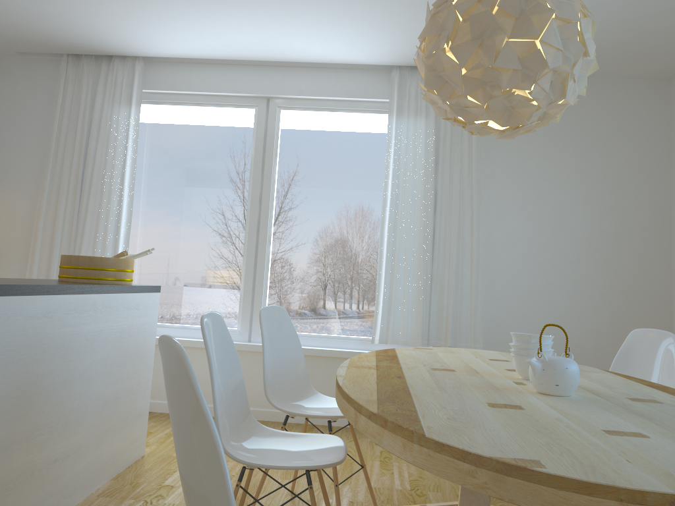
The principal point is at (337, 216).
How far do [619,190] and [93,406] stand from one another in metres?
3.76

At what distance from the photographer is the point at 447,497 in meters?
2.91

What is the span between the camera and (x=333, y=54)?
4.30 metres

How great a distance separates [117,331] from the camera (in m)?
2.85

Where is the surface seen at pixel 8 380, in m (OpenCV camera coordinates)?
(-1.13, 0.57, 2.01)

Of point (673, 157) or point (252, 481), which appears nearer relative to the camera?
point (252, 481)

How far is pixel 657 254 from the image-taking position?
425 cm

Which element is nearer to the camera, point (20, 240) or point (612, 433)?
point (612, 433)

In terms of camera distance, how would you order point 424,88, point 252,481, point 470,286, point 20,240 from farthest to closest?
point 20,240 → point 470,286 → point 252,481 → point 424,88

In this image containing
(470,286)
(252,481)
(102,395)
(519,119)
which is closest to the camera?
(519,119)

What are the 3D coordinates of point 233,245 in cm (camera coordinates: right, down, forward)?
(-81, 23, 454)

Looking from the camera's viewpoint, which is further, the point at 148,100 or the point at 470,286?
the point at 148,100

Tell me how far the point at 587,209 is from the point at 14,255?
439 centimetres

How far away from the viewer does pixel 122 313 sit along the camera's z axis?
2905 mm

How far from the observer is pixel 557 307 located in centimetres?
425

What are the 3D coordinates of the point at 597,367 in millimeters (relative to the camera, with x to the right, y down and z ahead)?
(1863, 1083, 4180)

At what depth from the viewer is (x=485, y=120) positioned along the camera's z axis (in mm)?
2087

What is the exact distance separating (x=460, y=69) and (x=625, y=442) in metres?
1.21

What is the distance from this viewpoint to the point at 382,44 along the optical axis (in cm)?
407

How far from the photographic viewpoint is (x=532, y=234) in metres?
4.32

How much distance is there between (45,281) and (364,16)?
2.38 metres

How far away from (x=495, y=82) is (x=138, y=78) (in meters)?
3.49

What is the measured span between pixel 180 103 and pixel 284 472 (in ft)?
9.62
